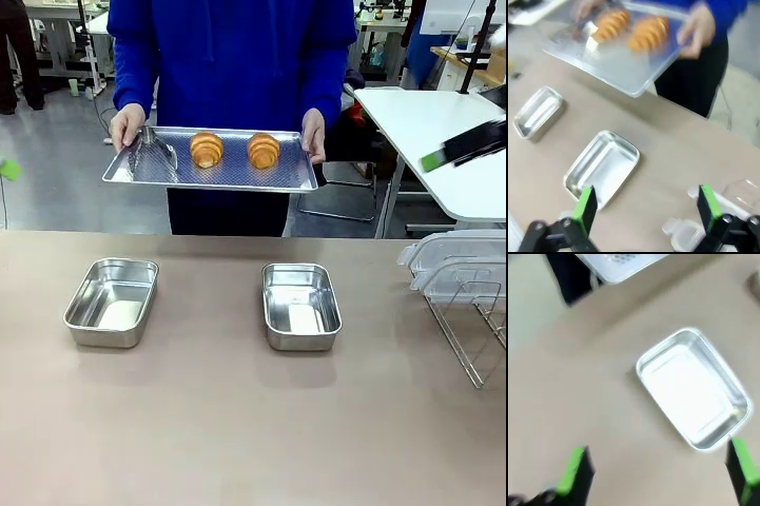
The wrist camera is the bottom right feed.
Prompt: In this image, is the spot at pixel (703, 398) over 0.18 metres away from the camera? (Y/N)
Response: Y

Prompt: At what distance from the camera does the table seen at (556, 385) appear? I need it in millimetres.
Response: Its depth is about 429 millimetres.

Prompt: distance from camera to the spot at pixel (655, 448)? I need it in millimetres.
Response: It's about 418 millimetres away.

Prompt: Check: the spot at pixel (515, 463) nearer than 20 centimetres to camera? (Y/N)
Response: N

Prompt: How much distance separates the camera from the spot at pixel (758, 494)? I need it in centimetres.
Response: 9 centimetres, roughly.

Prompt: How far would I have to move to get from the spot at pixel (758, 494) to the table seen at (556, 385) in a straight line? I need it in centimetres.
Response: ~39 centimetres

